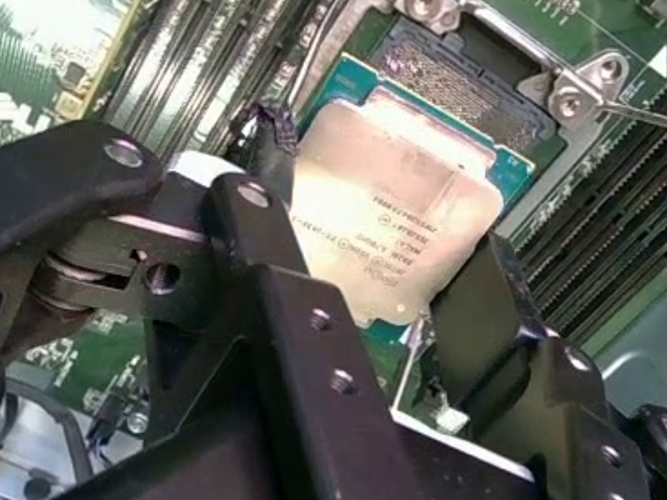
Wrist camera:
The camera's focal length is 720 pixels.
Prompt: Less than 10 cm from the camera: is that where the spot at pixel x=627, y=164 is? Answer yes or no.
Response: No

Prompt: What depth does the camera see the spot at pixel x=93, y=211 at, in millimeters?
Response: Approximately 97 mm.

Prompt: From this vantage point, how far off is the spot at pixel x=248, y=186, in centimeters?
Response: Estimated at 12 cm.

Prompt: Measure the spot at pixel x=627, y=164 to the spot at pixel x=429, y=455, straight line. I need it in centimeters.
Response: The distance is about 14 cm.

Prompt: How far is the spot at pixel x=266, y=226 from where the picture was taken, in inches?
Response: Somewhere near 4 in.

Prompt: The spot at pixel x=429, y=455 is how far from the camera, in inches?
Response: It's about 3 in away.

